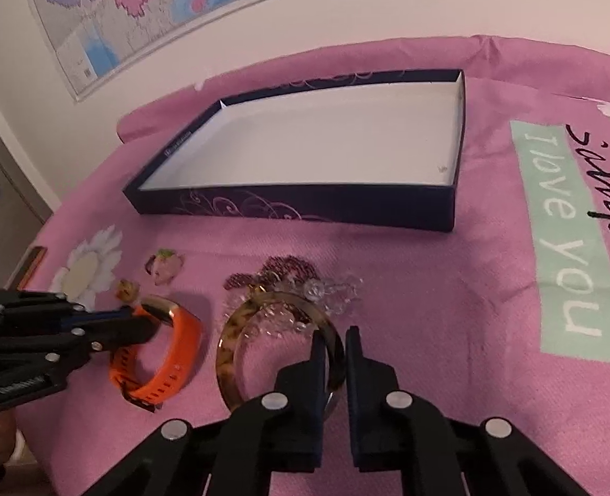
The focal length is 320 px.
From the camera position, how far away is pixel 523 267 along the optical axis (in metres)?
0.133

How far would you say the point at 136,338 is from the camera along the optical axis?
17.3 cm

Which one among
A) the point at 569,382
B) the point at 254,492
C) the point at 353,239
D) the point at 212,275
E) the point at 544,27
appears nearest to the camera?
the point at 254,492

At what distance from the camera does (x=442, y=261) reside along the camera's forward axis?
153 mm

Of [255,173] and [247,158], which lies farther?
[247,158]

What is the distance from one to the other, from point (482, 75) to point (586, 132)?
166 mm

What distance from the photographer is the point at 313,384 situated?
81mm

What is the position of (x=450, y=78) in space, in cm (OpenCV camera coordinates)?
(13.4, -16.3, 25.2)

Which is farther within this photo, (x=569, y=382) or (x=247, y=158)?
(x=247, y=158)

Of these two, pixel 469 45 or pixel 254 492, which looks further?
pixel 469 45

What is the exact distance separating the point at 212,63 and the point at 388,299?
0.488 metres

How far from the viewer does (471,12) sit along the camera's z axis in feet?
0.865

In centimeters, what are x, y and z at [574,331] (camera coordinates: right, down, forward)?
(11.7, 3.6, 10.1)

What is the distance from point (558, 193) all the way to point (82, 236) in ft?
1.558

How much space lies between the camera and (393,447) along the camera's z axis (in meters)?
0.058

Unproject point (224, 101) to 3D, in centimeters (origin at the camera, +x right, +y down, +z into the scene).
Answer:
(-10.8, -19.2, 38.4)

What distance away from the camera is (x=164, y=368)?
141mm

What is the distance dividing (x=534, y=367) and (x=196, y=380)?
16.3 cm

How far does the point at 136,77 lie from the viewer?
51.8 centimetres

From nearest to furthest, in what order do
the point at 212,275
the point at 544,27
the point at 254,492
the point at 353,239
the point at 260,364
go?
the point at 254,492
the point at 260,364
the point at 353,239
the point at 212,275
the point at 544,27

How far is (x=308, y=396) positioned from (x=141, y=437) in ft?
0.422

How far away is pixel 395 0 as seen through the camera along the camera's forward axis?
11.50 inches

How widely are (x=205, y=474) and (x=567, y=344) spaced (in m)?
0.143
